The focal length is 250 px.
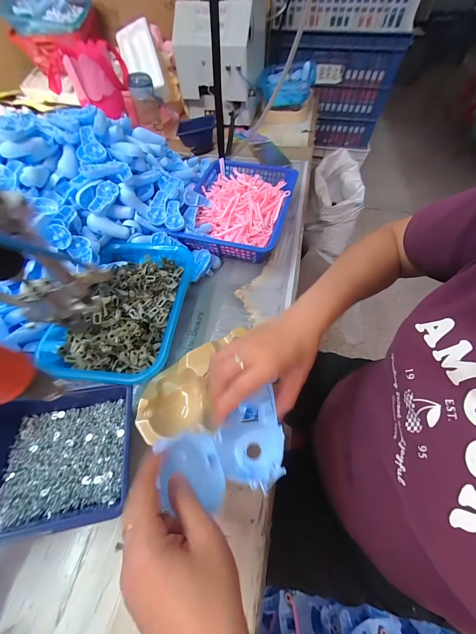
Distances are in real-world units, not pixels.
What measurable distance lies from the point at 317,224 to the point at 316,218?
0.234ft

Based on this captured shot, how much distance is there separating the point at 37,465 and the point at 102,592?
0.492ft

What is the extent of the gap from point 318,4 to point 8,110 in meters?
1.274

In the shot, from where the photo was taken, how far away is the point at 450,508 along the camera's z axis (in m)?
0.153

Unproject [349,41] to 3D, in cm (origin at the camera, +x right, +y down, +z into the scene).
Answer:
(47.3, -116.8, 104.4)

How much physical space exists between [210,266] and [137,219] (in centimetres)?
15.9

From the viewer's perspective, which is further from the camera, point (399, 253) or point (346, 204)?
point (346, 204)

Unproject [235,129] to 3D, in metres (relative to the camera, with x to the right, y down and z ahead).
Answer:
(-0.009, -0.632, 0.831)

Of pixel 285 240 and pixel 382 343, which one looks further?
pixel 382 343

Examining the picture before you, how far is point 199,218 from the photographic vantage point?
526 mm

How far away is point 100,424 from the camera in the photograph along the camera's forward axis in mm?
323

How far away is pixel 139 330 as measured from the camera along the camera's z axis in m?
0.370

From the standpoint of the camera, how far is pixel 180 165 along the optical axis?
0.564 m

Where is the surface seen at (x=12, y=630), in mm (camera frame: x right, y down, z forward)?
(-221, 308, 242)

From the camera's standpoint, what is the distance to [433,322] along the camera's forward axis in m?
0.208

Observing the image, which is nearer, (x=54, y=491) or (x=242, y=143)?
(x=54, y=491)

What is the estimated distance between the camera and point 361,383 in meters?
0.336

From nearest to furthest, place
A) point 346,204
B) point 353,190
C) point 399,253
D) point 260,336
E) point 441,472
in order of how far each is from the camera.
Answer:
point 441,472, point 260,336, point 399,253, point 346,204, point 353,190

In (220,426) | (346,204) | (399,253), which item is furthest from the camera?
(346,204)

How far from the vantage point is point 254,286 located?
1.527ft

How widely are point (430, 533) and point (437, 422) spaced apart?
7.2 cm

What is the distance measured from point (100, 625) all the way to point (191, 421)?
0.198 meters

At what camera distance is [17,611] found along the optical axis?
0.249 metres
